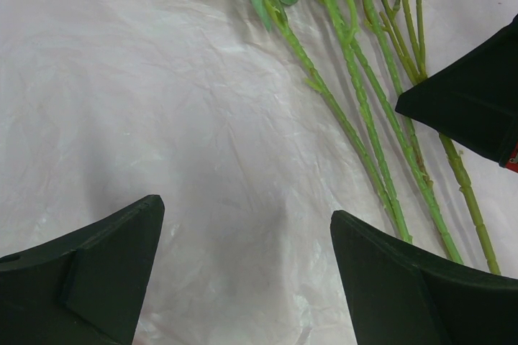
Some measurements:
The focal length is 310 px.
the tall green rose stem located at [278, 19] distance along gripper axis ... 12.6 centimeters
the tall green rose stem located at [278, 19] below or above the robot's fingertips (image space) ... Above
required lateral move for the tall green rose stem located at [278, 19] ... Right
